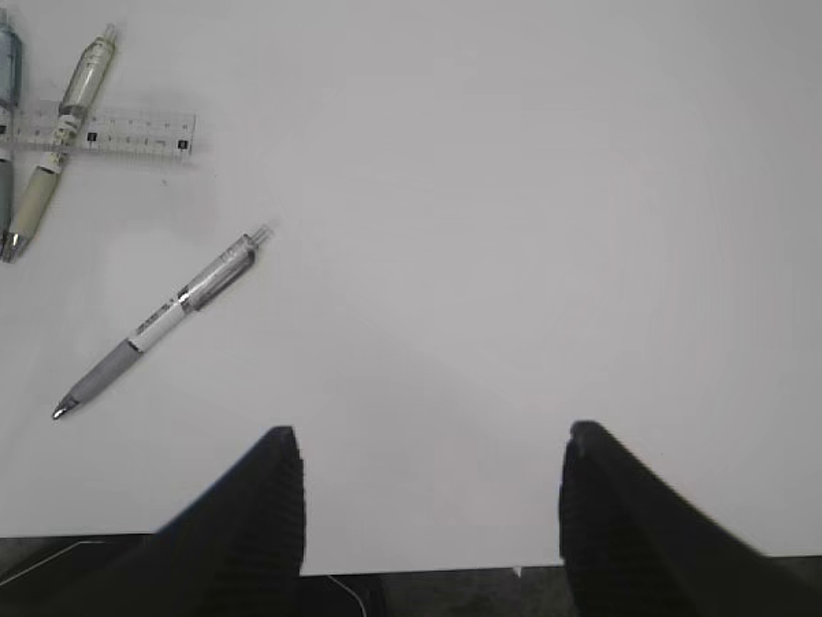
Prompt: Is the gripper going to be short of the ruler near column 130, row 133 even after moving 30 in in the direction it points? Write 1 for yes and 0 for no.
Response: 0

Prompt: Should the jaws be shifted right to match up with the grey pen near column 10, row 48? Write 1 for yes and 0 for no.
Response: 0

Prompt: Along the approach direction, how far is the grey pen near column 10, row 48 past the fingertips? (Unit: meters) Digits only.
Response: 0.32

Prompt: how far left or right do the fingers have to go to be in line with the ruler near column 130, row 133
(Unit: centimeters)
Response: left 17

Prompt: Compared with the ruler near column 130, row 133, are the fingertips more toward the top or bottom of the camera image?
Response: bottom

